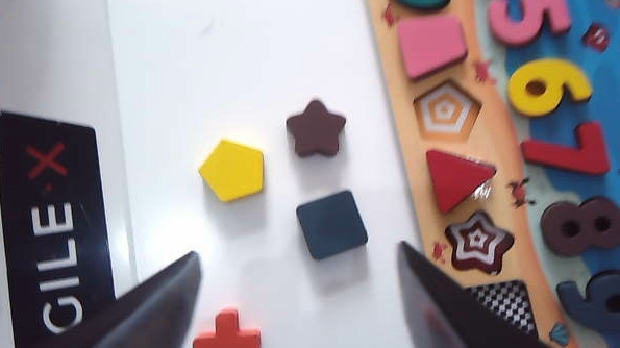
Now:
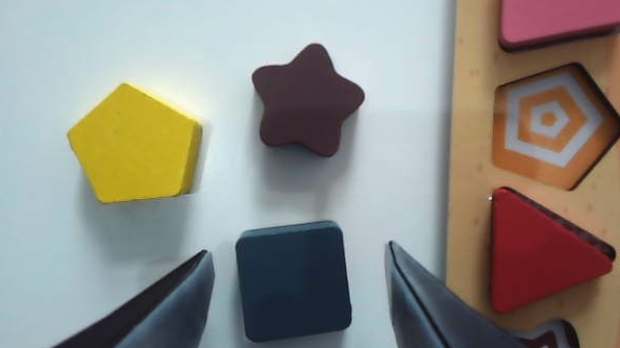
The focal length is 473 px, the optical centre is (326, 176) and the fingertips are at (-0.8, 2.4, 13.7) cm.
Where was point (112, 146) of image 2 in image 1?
[222, 171]
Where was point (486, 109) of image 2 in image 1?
[411, 112]
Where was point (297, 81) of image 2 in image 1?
[309, 120]
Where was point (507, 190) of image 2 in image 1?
[433, 150]
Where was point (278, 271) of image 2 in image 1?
[322, 219]
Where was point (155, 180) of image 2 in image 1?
[247, 184]
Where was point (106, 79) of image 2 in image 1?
[213, 139]
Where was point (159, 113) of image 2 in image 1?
[242, 150]
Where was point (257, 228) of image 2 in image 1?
[304, 203]
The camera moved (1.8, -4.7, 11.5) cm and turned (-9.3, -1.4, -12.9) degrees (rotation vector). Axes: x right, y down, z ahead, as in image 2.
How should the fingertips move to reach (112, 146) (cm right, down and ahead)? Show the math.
In image 1: (222, 171)
Lens distortion: small
Without the rotation = (222, 171) rotated by (9.3, 1.4, 12.9) degrees = (245, 72)
Shift in x = 245 - 112 = 133 px
Pixels from centre = 245 - 326 = -81 px
Depth = (focal length × move right - pixels from centre × move ahead) / shift = (473 × 1.8 - (-81) × 11.5) / 133 = (851.4 - (-931.5)) / 133 = 1782.9 / 133 = 13.4 cm
Right of the camera = (x - centre x) × depth / focal length = (112 - 326) × 13.4 / 473 = -6.1 cm
Down from the camera = (y - centre y) × depth / focal length = (146 - 176) × 13.4 / 473 = -0.8 cm
Offset = (right, down, depth) - fingertips = (-6.1, -0.8, 13.4) - (-0.8, 2.4, 13.7) = (-5.3, -3.2, -0.3) cm
Would closing now pinch that exact spot? no
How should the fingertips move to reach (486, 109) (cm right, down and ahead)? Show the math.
In image 1: (411, 112)
Lens distortion: small
Without the rotation = (411, 112) rotated by (9.3, 1.4, 12.9) degrees = (447, 55)
Shift in y = 55 - 109 = -54 px
Pixels from centre = 55 - 176 = -121 px
Depth = (focal length × move down - pixels from centre × move ahead) / shift = (473 × (-4.7) - (-121) × 11.5) / (-54) = (-2223.1 - (-1391.5)) / (-54) = -831.6 / (-54) = 15.4 cm
Right of the camera = (x - centre x) × depth / focal length = (486 - 326) × 15.4 / 473 = 5.2 cm
Down from the camera = (y - centre y) × depth / focal length = (109 - 176) × 15.4 / 473 = -2.2 cm
Offset = (right, down, depth) - fingertips = (5.2, -2.2, 15.4) - (-0.8, 2.4, 13.7) = (6.0, -4.6, 1.7) cm
Would closing now pinch that exact spot? no
